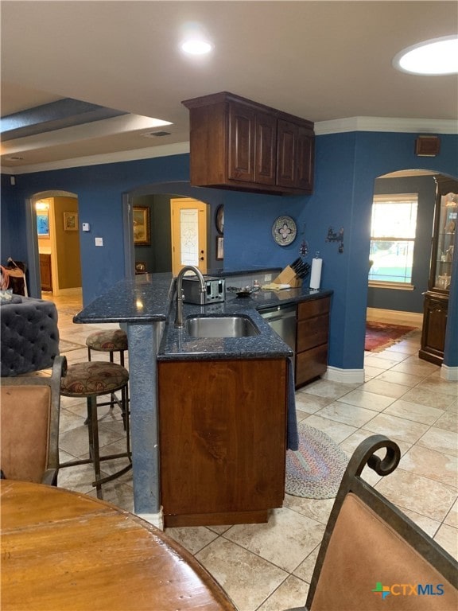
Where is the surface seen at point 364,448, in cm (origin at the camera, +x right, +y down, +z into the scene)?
(27, 29, 86)

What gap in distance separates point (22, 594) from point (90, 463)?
2.04 m

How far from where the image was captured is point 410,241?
728 cm

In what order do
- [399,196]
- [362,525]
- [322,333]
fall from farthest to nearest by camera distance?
[399,196] → [322,333] → [362,525]

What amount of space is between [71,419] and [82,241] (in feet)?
14.3

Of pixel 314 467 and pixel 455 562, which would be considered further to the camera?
pixel 314 467

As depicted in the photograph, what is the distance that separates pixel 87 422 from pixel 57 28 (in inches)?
101

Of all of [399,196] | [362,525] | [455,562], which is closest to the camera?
[455,562]

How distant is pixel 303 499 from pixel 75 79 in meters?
3.04

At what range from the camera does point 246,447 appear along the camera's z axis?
207 cm

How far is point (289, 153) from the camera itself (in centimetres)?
390

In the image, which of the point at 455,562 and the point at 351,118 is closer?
the point at 455,562

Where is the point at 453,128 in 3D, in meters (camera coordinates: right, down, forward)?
(2.13, -1.68, 4.04)

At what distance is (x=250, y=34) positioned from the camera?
2.21 metres

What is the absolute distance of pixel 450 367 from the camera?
4422mm

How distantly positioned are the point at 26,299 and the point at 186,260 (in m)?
4.59

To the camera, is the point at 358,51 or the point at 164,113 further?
the point at 164,113

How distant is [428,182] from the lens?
681cm

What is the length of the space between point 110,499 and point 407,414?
246 cm

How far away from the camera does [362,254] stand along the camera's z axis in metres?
4.15

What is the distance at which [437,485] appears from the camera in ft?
8.38

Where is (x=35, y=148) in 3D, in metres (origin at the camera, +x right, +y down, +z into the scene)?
(-2.66, -2.16, 5.87)

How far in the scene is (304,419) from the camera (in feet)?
11.2
